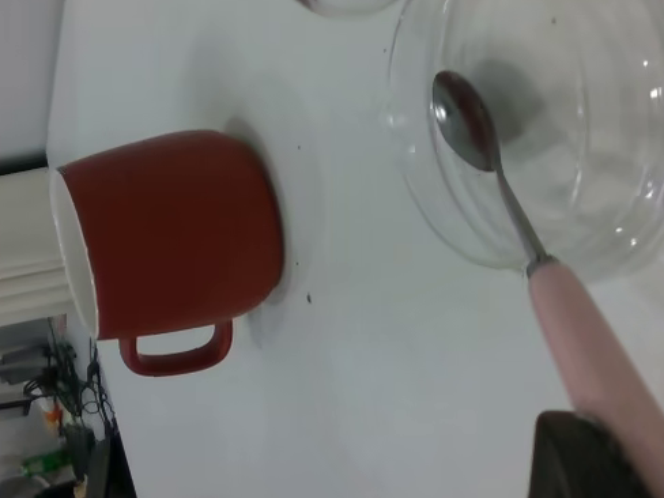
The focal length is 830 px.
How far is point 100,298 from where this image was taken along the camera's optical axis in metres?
0.337

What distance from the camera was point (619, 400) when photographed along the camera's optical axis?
4.78 inches

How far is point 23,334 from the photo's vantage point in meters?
2.041

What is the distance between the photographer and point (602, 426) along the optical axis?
118 millimetres

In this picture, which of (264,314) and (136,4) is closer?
(264,314)

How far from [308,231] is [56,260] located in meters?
0.687

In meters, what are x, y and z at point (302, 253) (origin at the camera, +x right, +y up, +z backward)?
(-0.013, -0.002, -0.359)

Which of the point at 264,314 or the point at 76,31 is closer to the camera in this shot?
the point at 264,314

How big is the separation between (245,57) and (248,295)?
0.352 ft

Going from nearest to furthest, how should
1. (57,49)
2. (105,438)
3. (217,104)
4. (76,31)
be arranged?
(217,104)
(76,31)
(57,49)
(105,438)

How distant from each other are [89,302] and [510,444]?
216 millimetres

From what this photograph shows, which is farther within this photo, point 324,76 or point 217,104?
point 217,104

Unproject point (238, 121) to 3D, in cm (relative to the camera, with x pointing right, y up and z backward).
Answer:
(-4.4, 6.1, -39.2)

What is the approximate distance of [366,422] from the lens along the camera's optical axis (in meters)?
0.340

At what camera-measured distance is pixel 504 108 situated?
22.3 centimetres

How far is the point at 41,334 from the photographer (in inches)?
82.50

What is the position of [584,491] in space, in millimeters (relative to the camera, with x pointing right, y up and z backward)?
(30, -29, -100)

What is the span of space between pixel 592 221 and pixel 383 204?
0.096m

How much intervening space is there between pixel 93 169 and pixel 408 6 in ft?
0.546

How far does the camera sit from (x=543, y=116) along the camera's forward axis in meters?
0.210

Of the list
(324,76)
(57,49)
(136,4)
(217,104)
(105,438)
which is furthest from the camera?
(105,438)

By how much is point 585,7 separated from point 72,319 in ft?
5.316

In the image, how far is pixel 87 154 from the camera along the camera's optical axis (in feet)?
2.449
